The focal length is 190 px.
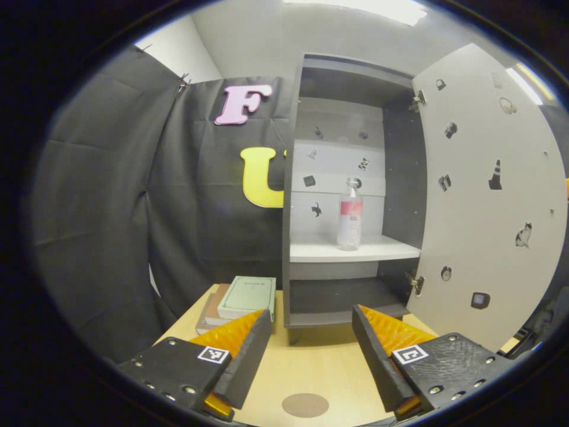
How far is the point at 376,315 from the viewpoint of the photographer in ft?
0.364

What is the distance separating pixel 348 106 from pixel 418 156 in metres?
0.394

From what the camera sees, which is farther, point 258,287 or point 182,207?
point 182,207

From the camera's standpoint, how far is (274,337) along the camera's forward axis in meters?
0.484

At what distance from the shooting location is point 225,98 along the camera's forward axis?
80.0 centimetres

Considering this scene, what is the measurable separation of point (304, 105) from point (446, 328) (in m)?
0.925

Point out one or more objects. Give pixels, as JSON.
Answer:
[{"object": "table", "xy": [319, 370]}]

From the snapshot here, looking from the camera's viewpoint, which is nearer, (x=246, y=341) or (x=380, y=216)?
(x=246, y=341)

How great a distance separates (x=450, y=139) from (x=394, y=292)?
0.547 metres

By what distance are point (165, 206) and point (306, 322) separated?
32.31 inches

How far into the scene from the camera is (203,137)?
0.805 metres

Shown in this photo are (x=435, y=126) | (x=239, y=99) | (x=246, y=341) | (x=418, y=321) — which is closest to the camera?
(x=246, y=341)

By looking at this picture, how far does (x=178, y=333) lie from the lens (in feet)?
1.422

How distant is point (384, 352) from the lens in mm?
66

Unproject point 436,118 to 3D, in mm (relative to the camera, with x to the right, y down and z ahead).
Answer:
(360, -274, 298)

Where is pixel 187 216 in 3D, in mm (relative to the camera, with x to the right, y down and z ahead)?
(-459, 12, 815)

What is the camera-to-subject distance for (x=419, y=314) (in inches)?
13.16

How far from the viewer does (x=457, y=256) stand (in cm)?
25.7
